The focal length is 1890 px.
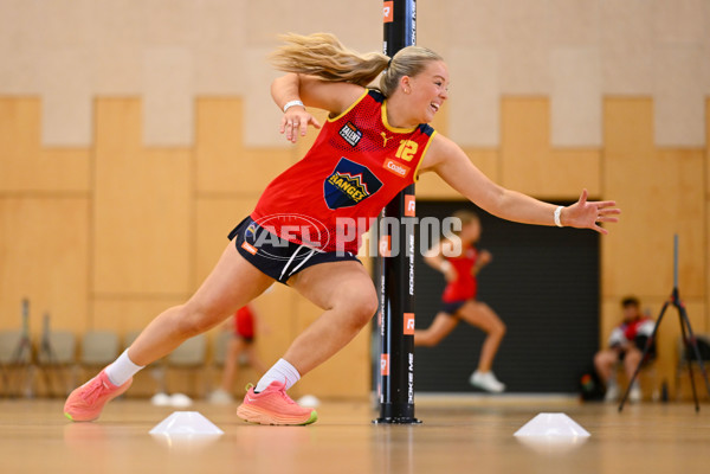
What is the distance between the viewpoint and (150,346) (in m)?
7.89

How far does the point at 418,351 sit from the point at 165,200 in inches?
142

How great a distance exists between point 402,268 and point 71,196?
1512 cm

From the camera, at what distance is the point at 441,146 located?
25.7 ft

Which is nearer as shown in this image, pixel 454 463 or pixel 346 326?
pixel 454 463

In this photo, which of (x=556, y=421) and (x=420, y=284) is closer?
(x=556, y=421)

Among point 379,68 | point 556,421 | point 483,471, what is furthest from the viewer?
point 379,68

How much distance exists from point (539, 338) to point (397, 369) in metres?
14.6

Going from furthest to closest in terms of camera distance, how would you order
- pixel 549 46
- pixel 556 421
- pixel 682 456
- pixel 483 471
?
pixel 549 46, pixel 556 421, pixel 682 456, pixel 483 471

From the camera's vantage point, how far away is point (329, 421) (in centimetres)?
924

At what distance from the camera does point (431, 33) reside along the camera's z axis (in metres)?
23.1

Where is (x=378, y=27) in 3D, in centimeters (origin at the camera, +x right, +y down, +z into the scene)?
(28, -257, 2319)

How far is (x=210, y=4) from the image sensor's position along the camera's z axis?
76.4ft

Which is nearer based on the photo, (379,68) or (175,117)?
(379,68)

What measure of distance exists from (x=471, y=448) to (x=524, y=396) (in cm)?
1745

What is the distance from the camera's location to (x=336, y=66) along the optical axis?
7969 millimetres

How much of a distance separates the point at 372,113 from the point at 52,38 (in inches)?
636

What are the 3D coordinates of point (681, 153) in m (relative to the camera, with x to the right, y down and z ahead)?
(3.99, -1.02, 23.08)

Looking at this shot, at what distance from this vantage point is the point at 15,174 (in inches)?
919

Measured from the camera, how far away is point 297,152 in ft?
75.7

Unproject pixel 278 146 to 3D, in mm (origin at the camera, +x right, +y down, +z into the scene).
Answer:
(-937, -1111, 23141)

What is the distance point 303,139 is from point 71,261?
10.6 ft

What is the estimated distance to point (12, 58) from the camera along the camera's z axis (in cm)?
2337
